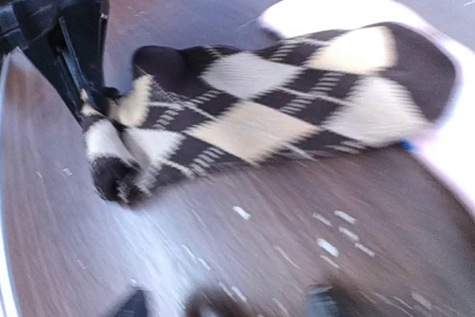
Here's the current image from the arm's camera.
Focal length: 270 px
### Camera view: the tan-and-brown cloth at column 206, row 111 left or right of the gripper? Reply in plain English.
Easy: left.

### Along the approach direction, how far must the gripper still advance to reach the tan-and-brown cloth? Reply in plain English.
I'd say 0.078 m.

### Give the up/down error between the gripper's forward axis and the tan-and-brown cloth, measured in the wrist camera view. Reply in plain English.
Target offset 0.051 m up.

